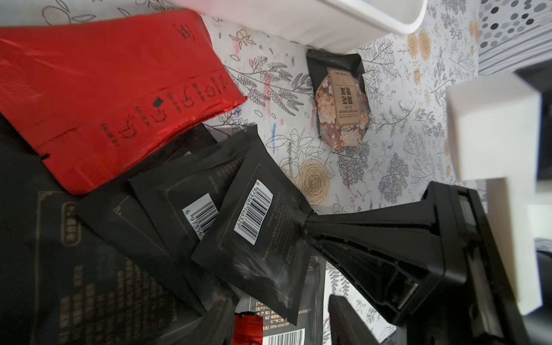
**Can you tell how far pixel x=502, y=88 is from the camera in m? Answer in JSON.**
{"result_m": 0.074}

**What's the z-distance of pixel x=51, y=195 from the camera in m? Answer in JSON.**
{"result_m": 0.076}

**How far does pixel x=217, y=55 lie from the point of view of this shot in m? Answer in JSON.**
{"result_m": 0.144}

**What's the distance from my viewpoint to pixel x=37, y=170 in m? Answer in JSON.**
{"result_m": 0.075}

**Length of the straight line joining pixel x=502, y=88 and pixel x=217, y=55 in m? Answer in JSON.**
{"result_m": 0.140}

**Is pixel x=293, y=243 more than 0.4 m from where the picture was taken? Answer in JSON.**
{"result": false}

